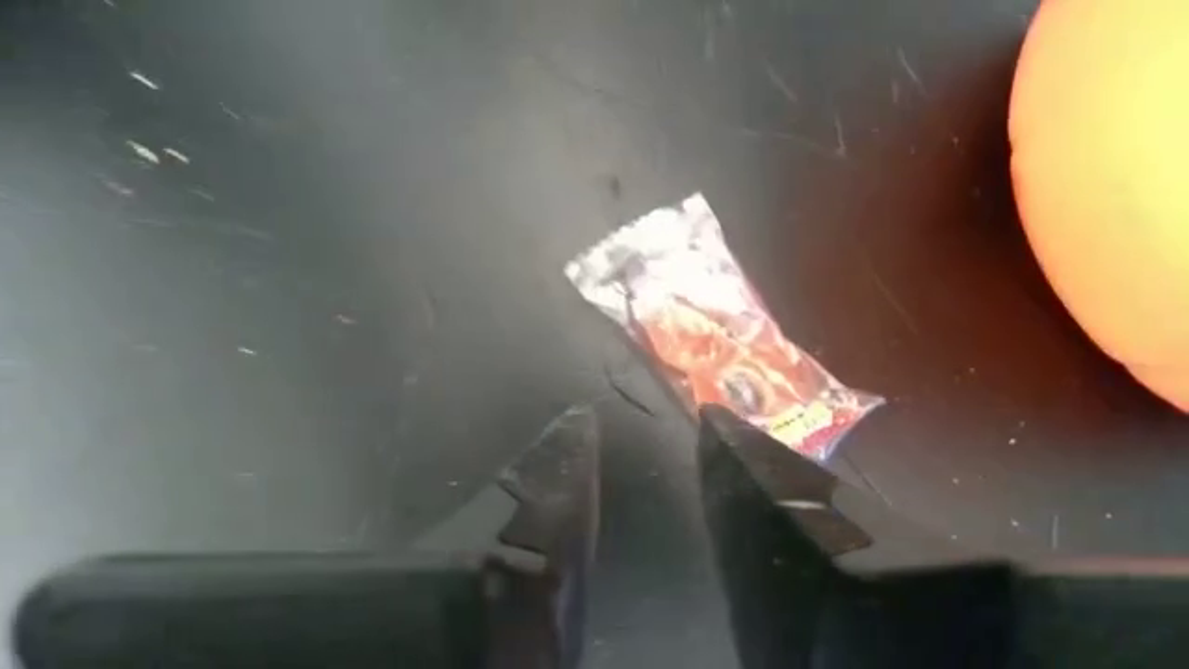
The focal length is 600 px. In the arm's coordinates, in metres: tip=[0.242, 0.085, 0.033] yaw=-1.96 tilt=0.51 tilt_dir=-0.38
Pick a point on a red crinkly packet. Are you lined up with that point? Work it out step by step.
Red crinkly packet: at (716, 354)
Where the gripper would land: (636, 429)
Offset right in the image: about 0.021 m
Offset up in the image: about 0.018 m
Image right, in the arm's axes = (cos(yaw), sin(yaw)) = (cos(-1.96), sin(-1.96)) = (-0.379, -0.925)
Image up, in the arm's axes = (-sin(yaw), cos(yaw)) = (0.925, -0.379)
Move = offset right * image right + offset up * image up = 0.021 * (-0.379, -0.925) + 0.018 * (0.925, -0.379) = (0.009, -0.026) m
Goal = tip + move = (0.242, 0.085) + (0.009, -0.026) = (0.251, 0.059) m
Length of the move = sqrt(0.009^2 + (-0.026)^2) = 0.028 m
Lined up (within 0.02 m)? 0.028 >= 0.02, so no
